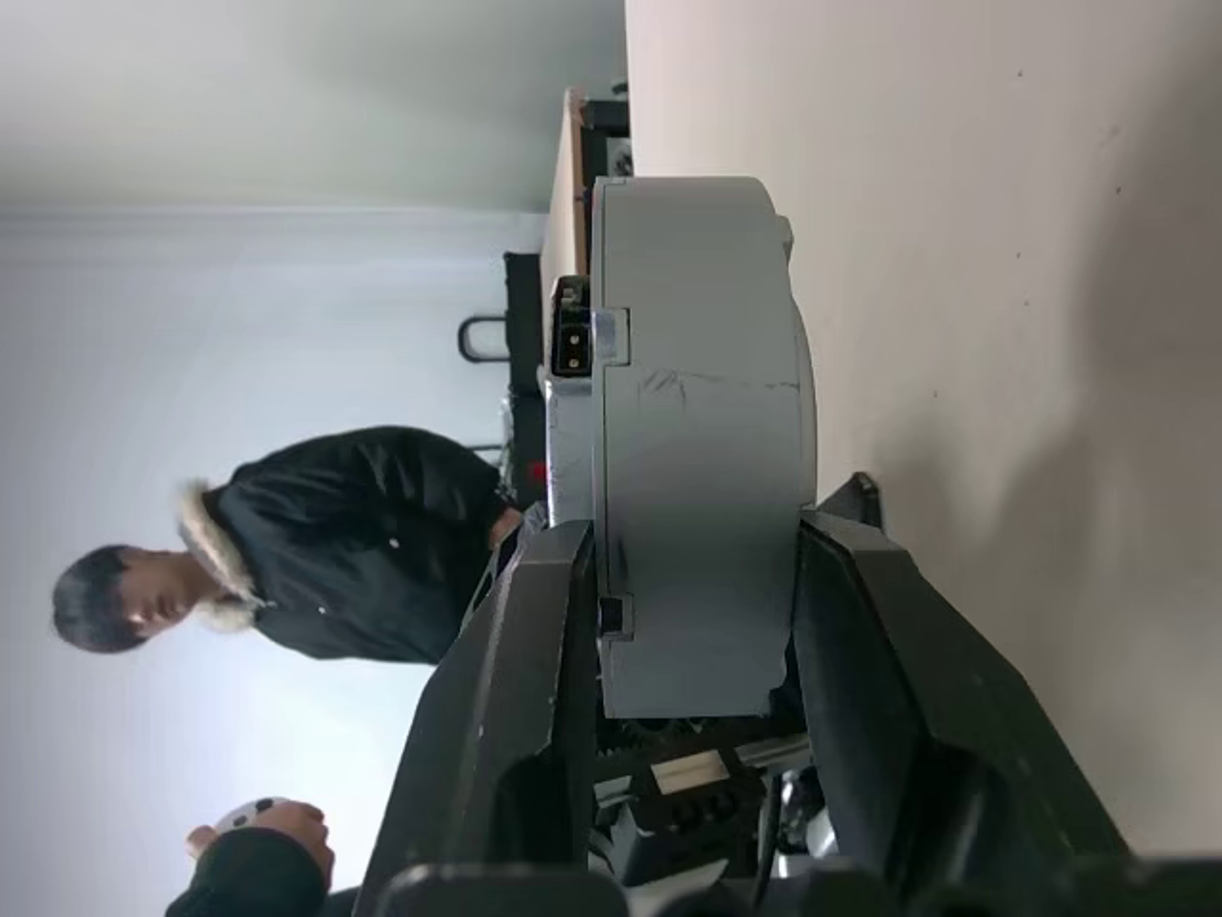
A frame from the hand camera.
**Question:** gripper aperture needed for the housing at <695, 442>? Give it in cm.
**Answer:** 2.7 cm

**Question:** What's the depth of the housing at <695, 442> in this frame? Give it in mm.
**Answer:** 91 mm

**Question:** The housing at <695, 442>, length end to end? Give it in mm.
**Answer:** 79 mm

